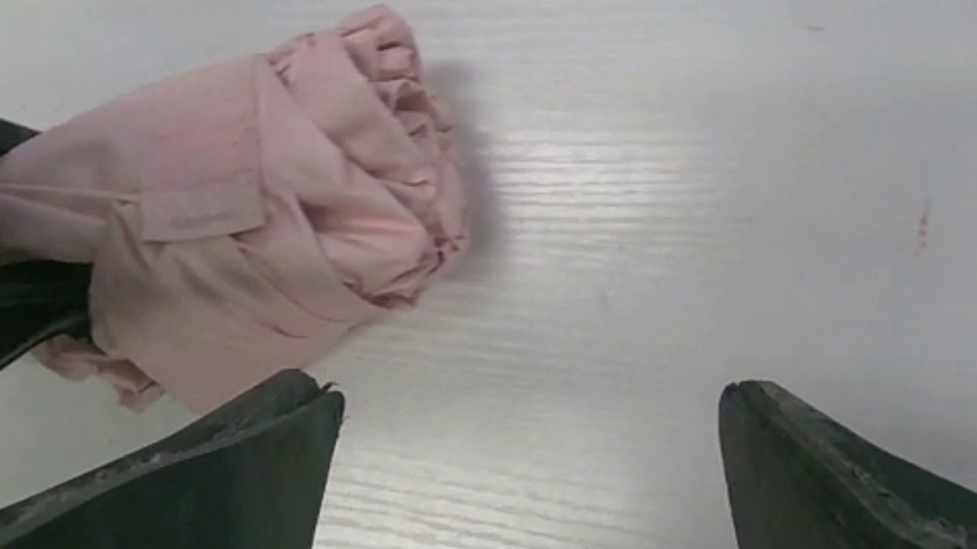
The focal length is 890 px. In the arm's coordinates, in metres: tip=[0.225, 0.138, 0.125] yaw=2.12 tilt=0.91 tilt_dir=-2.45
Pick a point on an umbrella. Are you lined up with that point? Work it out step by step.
Umbrella: at (271, 214)
Spot straight below the gripper: (598, 353)
Offset right in the image ≈ -0.074 m
Offset up in the image ≈ 0.036 m
Image right, in the arm's axes = (cos(yaw), sin(yaw)) = (cos(2.12), sin(2.12)) = (-0.522, 0.853)
Image up, in the arm's axes = (-sin(yaw), cos(yaw)) = (-0.853, -0.522)
Move = offset right * image right + offset up * image up = -0.074 * (-0.522, 0.853) + 0.036 * (-0.853, -0.522) = (0.008, -0.082) m
Target = tip + move = (0.225, 0.138) + (0.008, -0.082) = (0.233, 0.056) m
Distance to move = sqrt(0.008^2 + (-0.082)^2) = 0.082 m
Lined up (within 0.02 m)? 0.082 >= 0.02, so no
